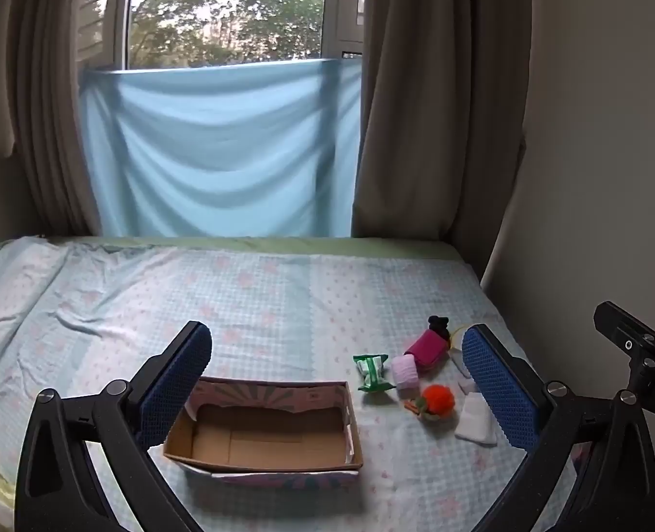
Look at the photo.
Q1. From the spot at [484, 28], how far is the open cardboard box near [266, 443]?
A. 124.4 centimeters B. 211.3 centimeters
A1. A.

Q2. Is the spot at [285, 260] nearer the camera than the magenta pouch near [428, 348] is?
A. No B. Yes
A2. A.

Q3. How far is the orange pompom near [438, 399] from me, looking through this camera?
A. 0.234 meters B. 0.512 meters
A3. B.

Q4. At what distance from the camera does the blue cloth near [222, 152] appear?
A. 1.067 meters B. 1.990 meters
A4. A.

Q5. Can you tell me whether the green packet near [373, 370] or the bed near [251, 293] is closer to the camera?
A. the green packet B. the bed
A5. A.

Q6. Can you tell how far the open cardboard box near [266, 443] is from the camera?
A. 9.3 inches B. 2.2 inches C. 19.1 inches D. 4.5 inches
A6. C.

